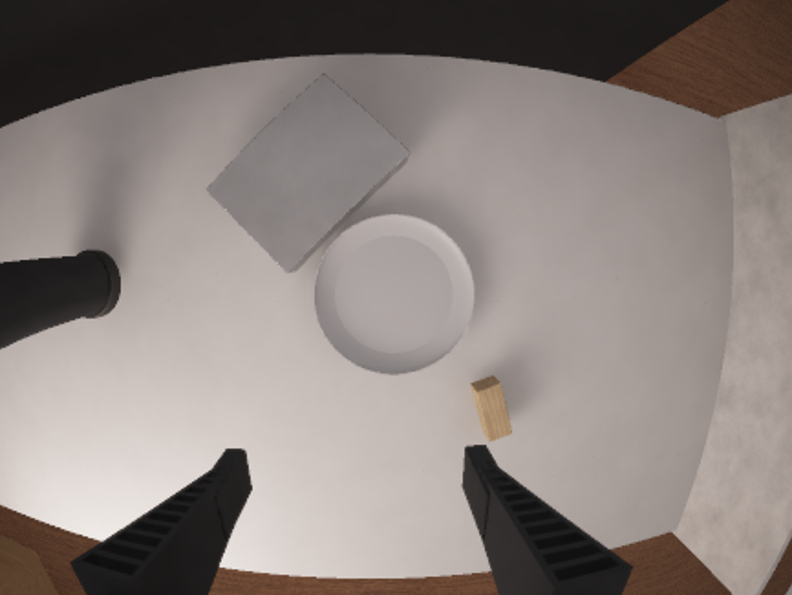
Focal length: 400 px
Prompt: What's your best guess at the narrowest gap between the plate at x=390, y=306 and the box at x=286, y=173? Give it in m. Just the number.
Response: 0.008

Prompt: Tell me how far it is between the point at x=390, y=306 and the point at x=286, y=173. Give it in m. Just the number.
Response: 0.184

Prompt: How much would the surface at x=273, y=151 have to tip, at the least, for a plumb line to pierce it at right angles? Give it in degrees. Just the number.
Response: 0

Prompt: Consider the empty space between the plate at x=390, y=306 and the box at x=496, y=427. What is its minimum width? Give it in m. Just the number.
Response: 0.051

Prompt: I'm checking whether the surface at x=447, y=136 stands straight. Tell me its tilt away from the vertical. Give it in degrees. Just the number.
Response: 90

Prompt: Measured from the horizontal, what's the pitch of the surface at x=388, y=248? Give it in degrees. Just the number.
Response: 0

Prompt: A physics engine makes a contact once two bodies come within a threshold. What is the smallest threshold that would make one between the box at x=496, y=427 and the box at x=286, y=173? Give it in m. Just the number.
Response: 0.237

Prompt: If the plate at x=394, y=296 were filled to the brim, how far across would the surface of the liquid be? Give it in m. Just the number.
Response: 0.175

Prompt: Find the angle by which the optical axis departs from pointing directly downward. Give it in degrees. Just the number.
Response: 7

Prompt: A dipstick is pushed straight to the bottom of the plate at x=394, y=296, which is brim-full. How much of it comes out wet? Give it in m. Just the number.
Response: 0.012

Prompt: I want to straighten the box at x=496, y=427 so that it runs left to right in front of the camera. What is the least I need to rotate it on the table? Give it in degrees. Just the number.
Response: 72

